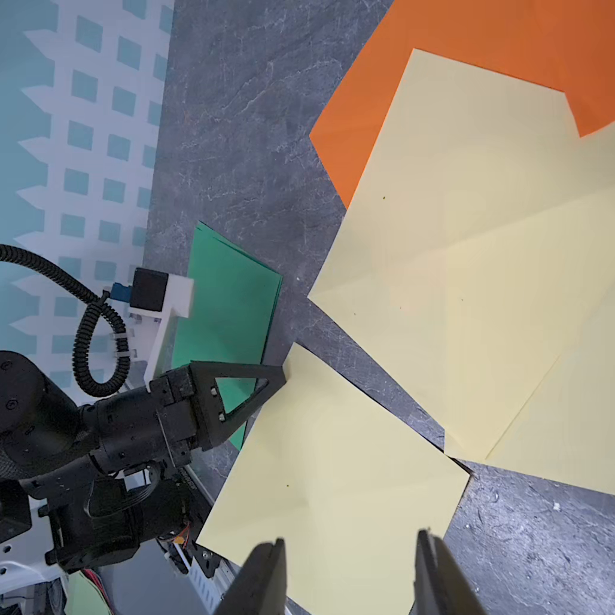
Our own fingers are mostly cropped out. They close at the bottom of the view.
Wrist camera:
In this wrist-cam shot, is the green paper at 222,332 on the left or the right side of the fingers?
Should be left.

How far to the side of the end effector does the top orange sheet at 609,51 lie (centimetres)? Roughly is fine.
13 centimetres right.

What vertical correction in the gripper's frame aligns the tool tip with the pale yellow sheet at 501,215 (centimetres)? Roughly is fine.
Move 5 centimetres up.

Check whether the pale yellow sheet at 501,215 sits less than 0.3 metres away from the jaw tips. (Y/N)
Y

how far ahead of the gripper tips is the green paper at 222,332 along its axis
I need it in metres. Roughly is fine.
0.36 metres more.

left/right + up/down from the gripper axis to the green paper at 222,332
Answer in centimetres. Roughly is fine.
The gripper should go 14 centimetres left and 11 centimetres down.

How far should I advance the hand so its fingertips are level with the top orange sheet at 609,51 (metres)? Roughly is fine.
Around 0.19 metres to go.

